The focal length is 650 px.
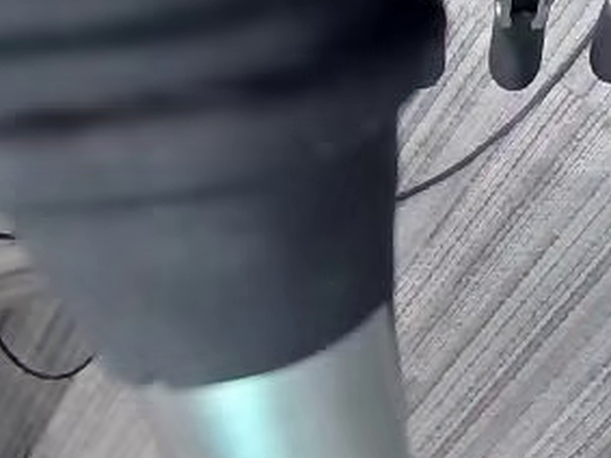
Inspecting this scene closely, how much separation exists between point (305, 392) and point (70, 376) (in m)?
0.910

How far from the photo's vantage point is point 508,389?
635 millimetres

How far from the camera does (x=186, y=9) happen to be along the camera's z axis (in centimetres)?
5.0

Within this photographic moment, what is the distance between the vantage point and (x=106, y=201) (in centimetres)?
5.9

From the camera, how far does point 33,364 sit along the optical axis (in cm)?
94.0

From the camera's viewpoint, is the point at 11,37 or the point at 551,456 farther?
the point at 551,456

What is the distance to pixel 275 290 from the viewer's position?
0.064 meters

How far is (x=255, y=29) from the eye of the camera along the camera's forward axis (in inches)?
2.02

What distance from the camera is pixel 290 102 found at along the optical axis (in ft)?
0.178

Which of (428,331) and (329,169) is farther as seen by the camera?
(428,331)

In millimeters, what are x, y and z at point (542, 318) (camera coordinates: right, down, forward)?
(228, 87, 607)

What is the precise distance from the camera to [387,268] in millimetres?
73

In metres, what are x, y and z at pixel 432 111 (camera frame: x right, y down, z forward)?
(0.125, -0.116, 0.631)

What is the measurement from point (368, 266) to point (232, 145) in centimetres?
2.2

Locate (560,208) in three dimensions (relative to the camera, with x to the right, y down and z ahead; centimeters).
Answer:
(23.7, -1.9, 58.3)

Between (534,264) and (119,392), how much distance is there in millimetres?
548

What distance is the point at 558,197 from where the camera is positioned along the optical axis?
22.93 inches

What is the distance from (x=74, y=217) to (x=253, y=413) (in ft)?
0.085

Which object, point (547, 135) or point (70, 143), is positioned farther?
point (547, 135)

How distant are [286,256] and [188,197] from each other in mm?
10

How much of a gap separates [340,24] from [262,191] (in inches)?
0.61
